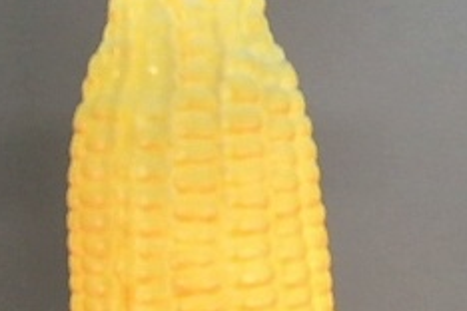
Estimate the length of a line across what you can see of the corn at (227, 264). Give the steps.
Physical span ≈ 4.3 cm
Opposite edges: (71, 275), (328, 258)
Span in the image = √((328 − 71)² + (275 − 258)²) = 258 px
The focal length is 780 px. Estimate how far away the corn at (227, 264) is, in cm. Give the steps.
Distance = focal length × physical span / span in the image = 780 × 4.3 / 258 = 13.0 cm
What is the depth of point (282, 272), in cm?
12.3
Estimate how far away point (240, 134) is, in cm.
12.2
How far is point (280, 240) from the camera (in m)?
0.124
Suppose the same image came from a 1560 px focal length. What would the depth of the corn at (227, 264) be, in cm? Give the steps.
Distance = focal length × physical span / span in the image = 1560 × 4.3 / 258 = 26.0 cm
